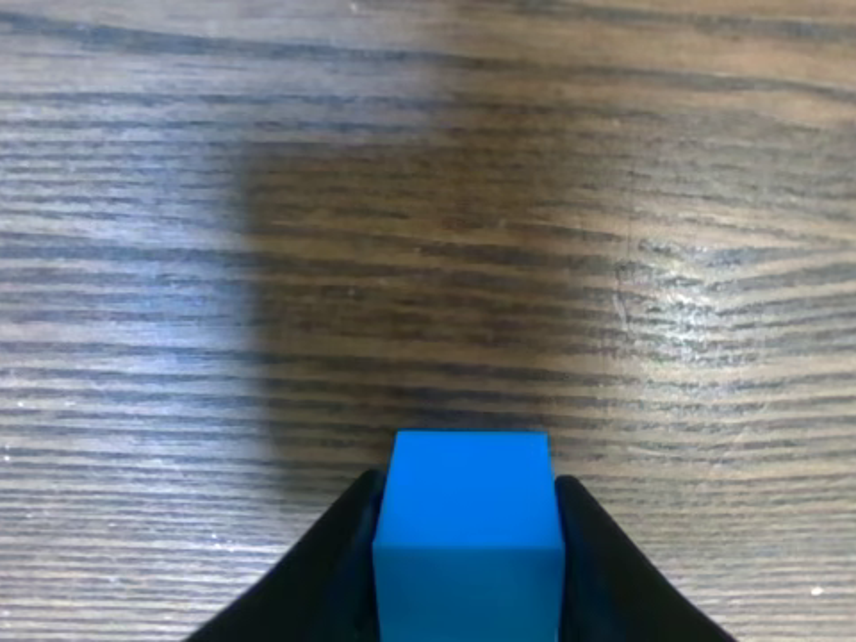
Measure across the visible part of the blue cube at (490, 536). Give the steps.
Physical size ≈ 2.5 cm
Endpoints: (377, 536), (560, 536)
Size in the image = 560 - 377 = 183 px
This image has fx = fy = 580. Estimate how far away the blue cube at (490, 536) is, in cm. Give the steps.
Distance from the camera = focal length · physical size / size in the image = 580 · 2.5 / 183 = 7.9 cm
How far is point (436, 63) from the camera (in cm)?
7.8
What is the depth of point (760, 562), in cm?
11.2
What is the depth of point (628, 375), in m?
0.096
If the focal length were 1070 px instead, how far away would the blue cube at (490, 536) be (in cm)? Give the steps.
Distance from the camera = focal length · physical size / size in the image = 1070 · 2.5 / 183 = 14.6 cm
